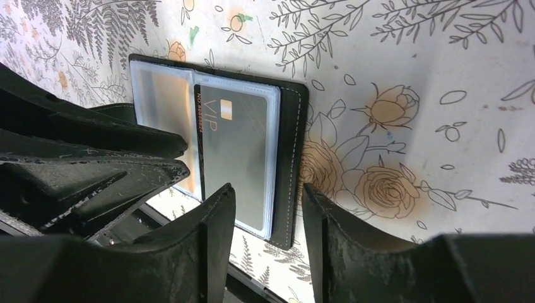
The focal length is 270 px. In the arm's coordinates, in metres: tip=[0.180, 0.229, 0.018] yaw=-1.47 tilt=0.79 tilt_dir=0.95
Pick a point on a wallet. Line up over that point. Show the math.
Wallet: pixel (236, 113)
Where the gripper would land: (279, 181)
Offset right in the picture ~ -0.028 m
Offset up in the picture ~ 0.036 m
Picture right, in the arm's axes = (cos(yaw), sin(yaw)) = (cos(-1.47), sin(-1.47)) = (0.101, -0.995)
Picture up, in the arm's axes = (-sin(yaw), cos(yaw)) = (0.995, 0.101)
Move = offset right * picture right + offset up * picture up = -0.028 * (0.101, -0.995) + 0.036 * (0.995, 0.101) = (0.033, 0.031) m
Goal = tip + move = (0.180, 0.229) + (0.033, 0.031) = (0.213, 0.260) m
Length of the move = sqrt(0.033**2 + 0.031**2) = 0.045 m
Lined up before the move (within 0.02 m)? 0.045 >= 0.02, so no
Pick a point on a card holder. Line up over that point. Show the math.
Card holder: pixel (292, 91)
Where the gripper would land: (279, 181)
Offset right in the picture ~ 0.006 m
Offset up in the picture ~ 0.051 m
Picture right, in the arm's axes = (cos(yaw), sin(yaw)) = (cos(-1.47), sin(-1.47)) = (0.101, -0.995)
Picture up, in the arm's axes = (-sin(yaw), cos(yaw)) = (0.995, 0.101)
Move = offset right * picture right + offset up * picture up = 0.006 * (0.101, -0.995) + 0.051 * (0.995, 0.101) = (0.051, -0.001) m
Goal = tip + move = (0.180, 0.229) + (0.051, -0.001) = (0.231, 0.228) m
Length of the move = sqrt(0.051**2 + (-0.001)**2) = 0.051 m
Lined up before the move (within 0.02 m)? 0.051 >= 0.02, so no
